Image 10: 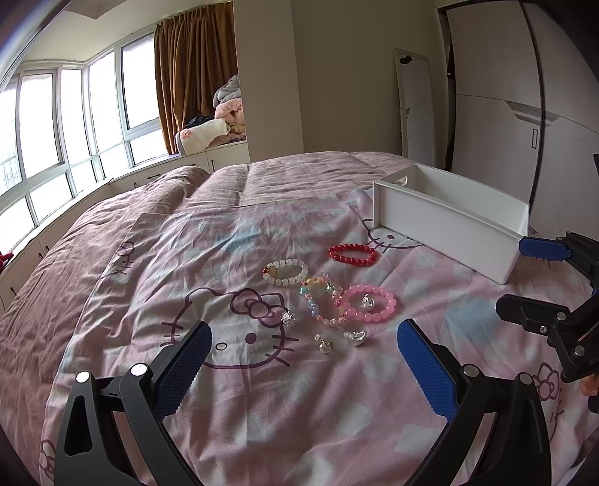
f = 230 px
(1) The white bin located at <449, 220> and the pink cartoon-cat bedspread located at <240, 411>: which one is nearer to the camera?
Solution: The pink cartoon-cat bedspread.
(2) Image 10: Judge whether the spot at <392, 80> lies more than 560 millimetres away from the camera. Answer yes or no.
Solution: Yes.
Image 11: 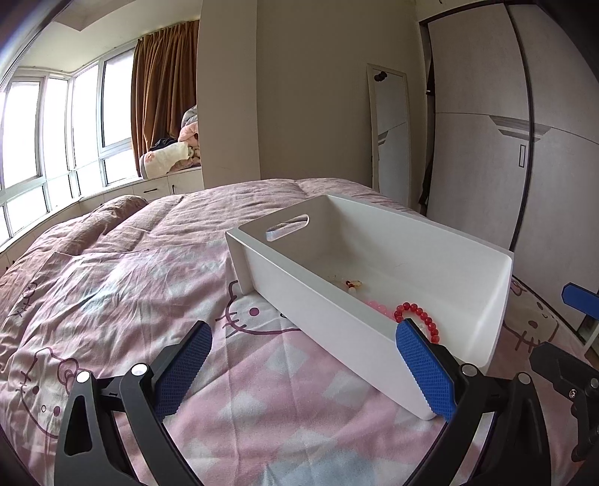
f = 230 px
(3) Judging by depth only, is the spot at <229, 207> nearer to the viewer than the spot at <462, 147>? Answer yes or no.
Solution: Yes.
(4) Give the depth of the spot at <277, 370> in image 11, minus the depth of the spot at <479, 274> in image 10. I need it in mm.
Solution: -93 millimetres.
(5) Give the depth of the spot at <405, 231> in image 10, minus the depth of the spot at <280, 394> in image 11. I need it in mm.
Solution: 222 millimetres.
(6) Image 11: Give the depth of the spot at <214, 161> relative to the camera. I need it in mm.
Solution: Around 1296 millimetres.
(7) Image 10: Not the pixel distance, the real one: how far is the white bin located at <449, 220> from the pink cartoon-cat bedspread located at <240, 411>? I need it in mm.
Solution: Around 385 millimetres.
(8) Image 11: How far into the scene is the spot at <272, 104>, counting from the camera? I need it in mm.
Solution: Around 1267 millimetres.
